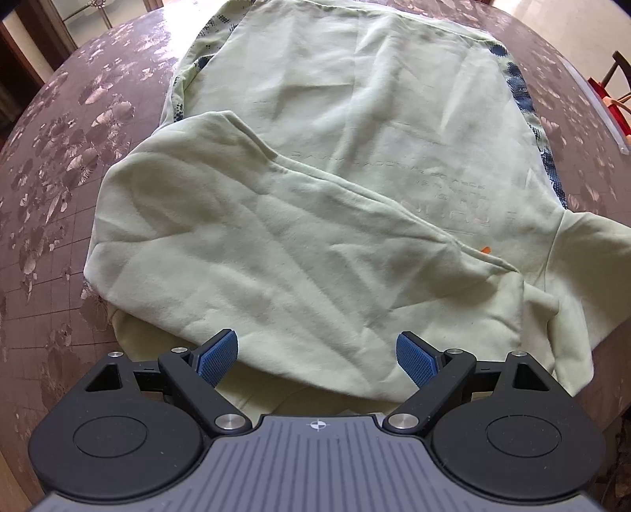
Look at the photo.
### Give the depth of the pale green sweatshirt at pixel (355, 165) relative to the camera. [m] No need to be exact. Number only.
0.25

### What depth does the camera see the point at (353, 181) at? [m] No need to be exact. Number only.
0.24

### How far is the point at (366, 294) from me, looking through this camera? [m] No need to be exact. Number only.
0.21

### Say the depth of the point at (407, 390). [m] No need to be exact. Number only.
0.19

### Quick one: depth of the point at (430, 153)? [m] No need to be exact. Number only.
0.25

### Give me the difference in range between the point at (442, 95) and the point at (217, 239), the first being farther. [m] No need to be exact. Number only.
0.07

